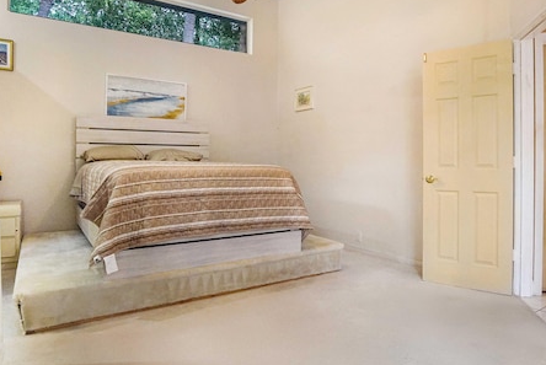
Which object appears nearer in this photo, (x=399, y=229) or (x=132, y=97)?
(x=399, y=229)

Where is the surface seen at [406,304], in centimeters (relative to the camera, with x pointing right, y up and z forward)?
(99, -89, 274)

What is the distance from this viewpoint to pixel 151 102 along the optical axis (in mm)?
4741

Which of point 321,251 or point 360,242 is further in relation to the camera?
point 360,242

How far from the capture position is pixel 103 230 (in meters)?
2.46

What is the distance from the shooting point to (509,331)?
2301 millimetres

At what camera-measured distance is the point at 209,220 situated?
2.79 metres

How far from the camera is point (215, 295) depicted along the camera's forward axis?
9.52 ft

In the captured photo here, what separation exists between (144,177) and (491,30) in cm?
308

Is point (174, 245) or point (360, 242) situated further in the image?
point (360, 242)

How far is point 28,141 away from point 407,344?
414 cm

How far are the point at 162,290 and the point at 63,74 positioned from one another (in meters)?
2.97

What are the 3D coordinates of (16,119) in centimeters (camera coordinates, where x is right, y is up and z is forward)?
(-271, 68, 401)

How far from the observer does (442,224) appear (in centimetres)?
321

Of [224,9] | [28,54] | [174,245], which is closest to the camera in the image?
[174,245]

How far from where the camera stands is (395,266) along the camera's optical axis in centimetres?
371

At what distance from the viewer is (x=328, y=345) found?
2127 mm

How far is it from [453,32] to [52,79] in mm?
4240

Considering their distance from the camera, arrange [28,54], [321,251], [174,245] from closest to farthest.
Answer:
[174,245], [321,251], [28,54]

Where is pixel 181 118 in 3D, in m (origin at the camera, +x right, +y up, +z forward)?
(-1.22, 0.87, 4.95)

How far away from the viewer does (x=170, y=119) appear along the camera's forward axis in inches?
191

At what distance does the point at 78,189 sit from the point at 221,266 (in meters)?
2.04

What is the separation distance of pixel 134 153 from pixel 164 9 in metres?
2.06
